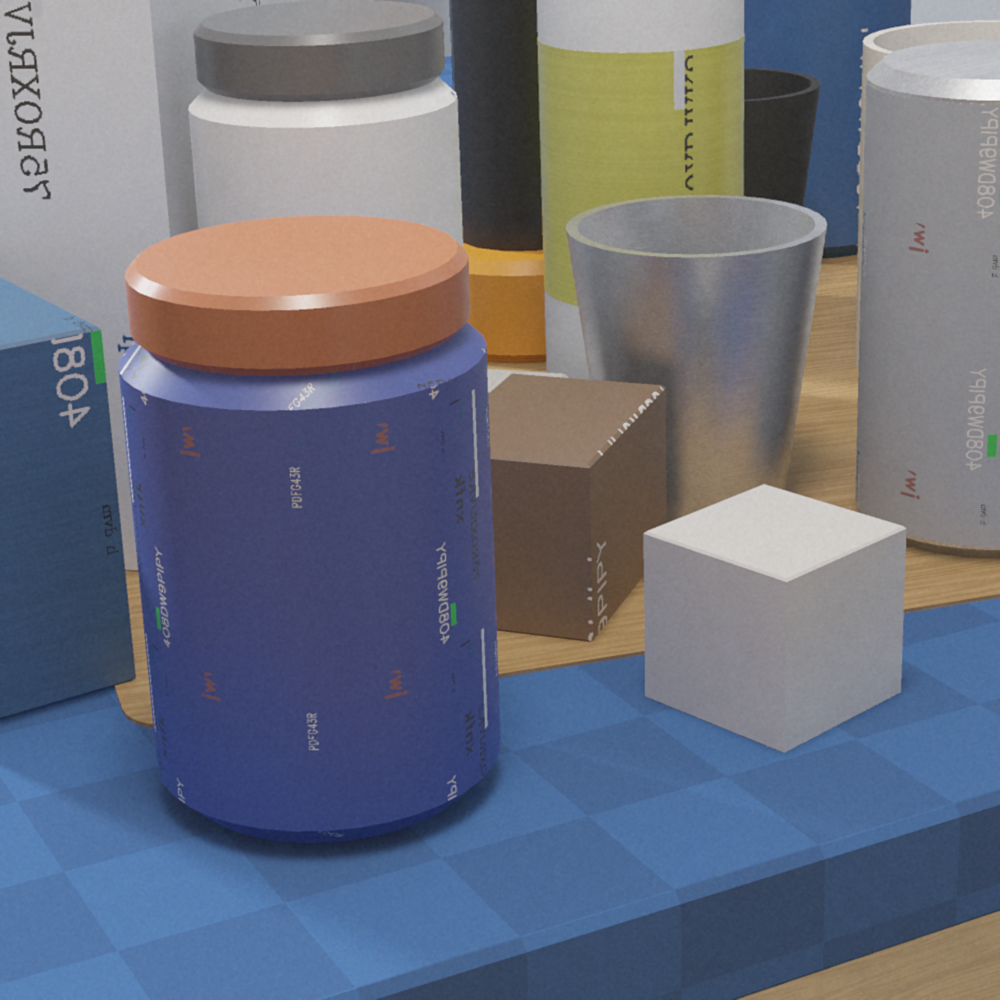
Planning a pinch grasp on the cube at (774, 615): how wide is it? (Unit: inches)
Approximately 2.2 in
Kindly provide the distance between the cup at (704, 327) and the jar at (313, 523). (Unit: inches)
Approximately 7.2 in
What's the distance to the box at (572, 498) from the camera position? (Unit: inches)
Approximately 20.2 in
I'd like to know the width of the jar at (313, 523). (Unit: inches)
Approximately 2.8 in
how long is the jar at (313, 523)
(Unit: inches)
Approximately 5.0 in
